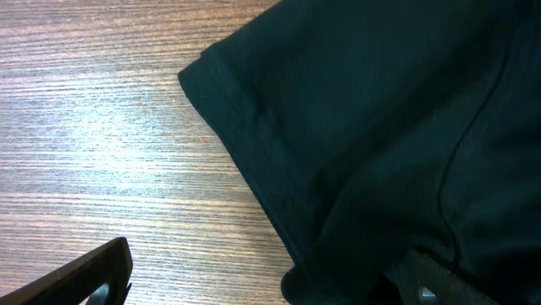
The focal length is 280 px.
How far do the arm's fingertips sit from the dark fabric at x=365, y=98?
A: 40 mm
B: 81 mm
B

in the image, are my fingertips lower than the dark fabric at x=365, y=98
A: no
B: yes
B

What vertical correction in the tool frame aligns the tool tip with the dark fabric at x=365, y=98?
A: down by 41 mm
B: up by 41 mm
B

